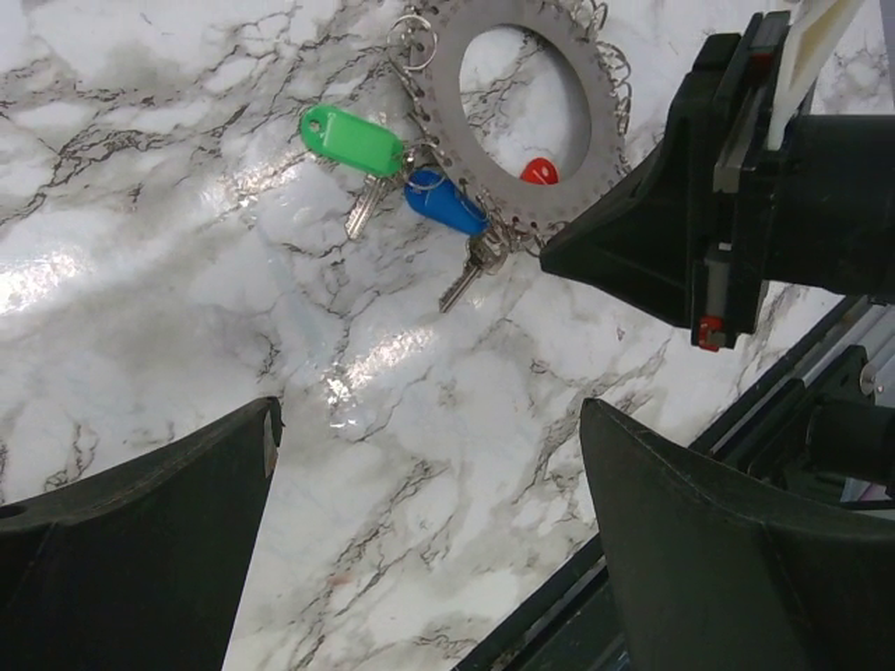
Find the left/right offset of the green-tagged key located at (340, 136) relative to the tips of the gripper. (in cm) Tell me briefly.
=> 4.4 cm left or so.
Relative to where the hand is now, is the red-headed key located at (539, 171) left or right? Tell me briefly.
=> Going by the photo, right.
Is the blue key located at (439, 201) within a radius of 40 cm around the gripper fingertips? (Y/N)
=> Y.
